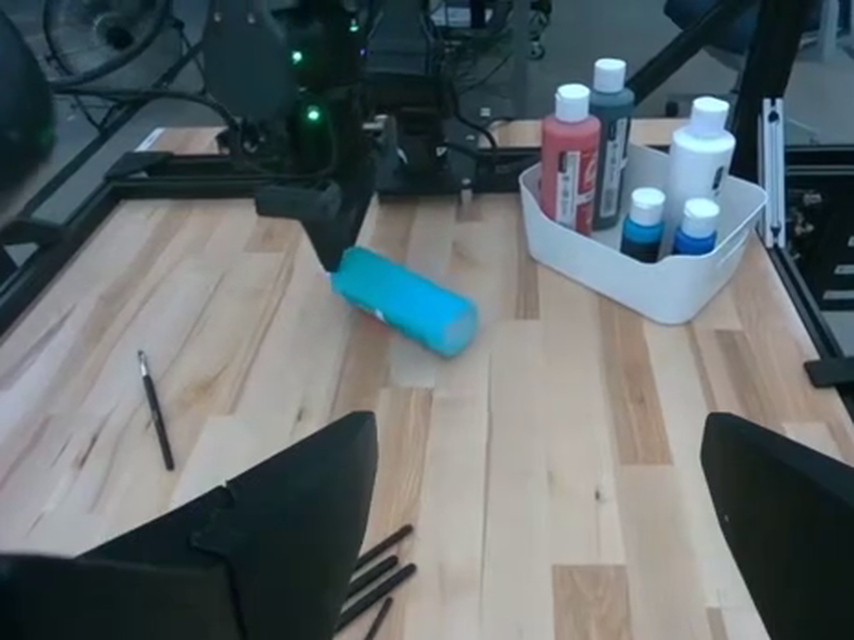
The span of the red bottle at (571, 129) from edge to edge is 47 mm.
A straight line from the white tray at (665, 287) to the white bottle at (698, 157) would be 106 mm long.
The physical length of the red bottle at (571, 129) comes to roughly 120 mm.
